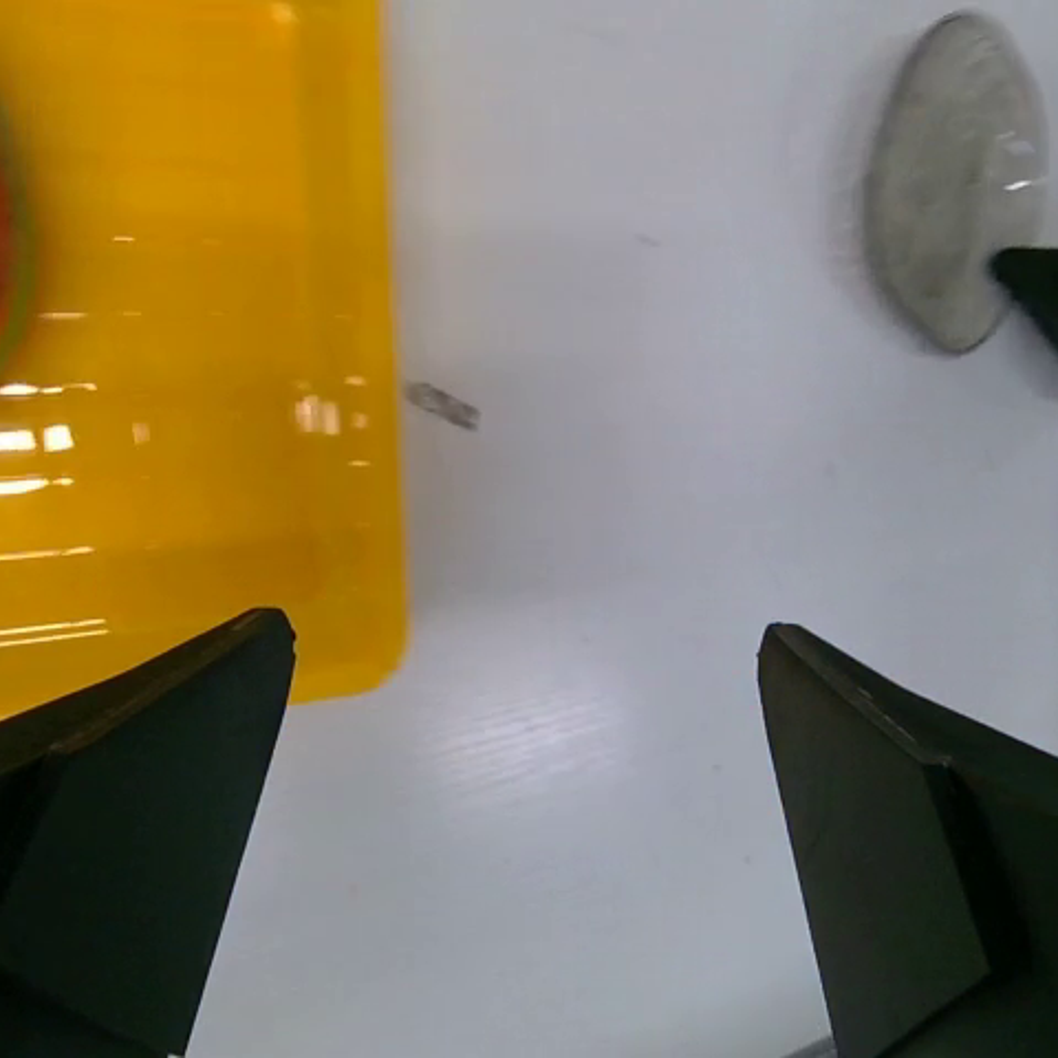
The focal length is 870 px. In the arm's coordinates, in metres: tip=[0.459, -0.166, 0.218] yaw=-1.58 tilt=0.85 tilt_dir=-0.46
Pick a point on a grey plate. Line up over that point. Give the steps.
Grey plate: pixel (955, 188)
Going straight down, the gripper lands at: (307, 515)
Offset right in the picture ≈ 0.323 m
Offset up in the picture ≈ 0.153 m
Picture right, in the arm's axes = (cos(yaw), sin(yaw)) = (cos(-1.58), sin(-1.58)) = (-0.009, -1.000)
Picture up, in the arm's axes = (-sin(yaw), cos(yaw)) = (1.000, -0.009)
Move = offset right × picture right + offset up × picture up = 0.323 × (-0.009, -1.000) + 0.153 × (1.000, -0.009) = (0.150, -0.324) m
Target = tip + move = (0.459, -0.166) + (0.150, -0.324) = (0.609, -0.490) m
Length of the move = √(0.150² + (-0.324)²) = 0.357 m
Lined up before the move (within 0.02 m)? 0.357 ≥ 0.02, so no
